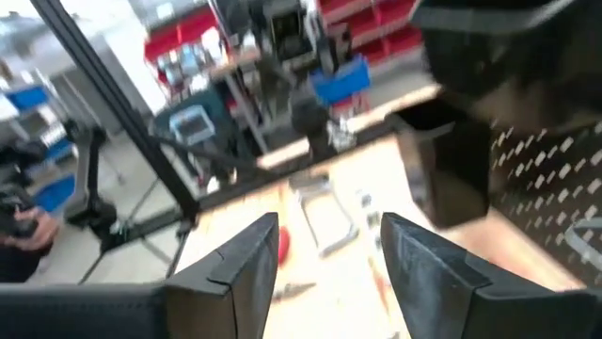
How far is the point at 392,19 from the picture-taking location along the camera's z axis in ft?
10.739

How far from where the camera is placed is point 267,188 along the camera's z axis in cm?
74.2

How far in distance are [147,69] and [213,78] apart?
263.4 centimetres

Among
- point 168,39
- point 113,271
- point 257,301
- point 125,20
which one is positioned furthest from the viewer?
point 125,20

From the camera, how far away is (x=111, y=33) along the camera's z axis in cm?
438.5

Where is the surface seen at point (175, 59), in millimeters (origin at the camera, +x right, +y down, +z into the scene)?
(-1081, -941, 2568)

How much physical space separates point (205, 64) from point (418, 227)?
2752mm

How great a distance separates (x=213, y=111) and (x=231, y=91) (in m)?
0.251

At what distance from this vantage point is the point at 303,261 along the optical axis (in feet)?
1.588

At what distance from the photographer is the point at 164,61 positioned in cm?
258.0

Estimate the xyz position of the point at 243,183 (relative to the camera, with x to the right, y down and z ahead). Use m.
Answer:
(-0.154, 0.032, 0.785)

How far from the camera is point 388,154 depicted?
2.120ft

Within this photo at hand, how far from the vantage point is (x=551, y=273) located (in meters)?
0.318

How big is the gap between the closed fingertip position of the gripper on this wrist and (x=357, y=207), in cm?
43.7

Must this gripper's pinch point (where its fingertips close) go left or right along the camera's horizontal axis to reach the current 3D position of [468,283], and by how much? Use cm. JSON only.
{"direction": "right", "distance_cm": 2.2}

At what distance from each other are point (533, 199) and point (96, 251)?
3.483 meters

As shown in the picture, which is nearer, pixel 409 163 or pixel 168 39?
pixel 409 163

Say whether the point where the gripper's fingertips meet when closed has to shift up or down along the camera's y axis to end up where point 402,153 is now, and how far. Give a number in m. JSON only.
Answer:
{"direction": "up", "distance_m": 0.040}

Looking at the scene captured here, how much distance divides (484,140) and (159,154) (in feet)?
2.112

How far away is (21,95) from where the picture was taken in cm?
330.6

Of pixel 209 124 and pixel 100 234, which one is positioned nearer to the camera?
pixel 100 234

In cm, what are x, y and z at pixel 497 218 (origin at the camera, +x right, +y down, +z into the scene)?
(25.9, 6.4, 40.2)

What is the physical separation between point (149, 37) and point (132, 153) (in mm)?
2087

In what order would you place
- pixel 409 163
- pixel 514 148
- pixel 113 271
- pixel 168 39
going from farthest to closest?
pixel 168 39 → pixel 113 271 → pixel 409 163 → pixel 514 148

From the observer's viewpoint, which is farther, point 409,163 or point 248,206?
point 248,206

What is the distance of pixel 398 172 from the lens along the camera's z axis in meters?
0.580

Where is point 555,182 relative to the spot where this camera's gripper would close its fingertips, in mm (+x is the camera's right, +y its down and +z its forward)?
(212, -8, 156)
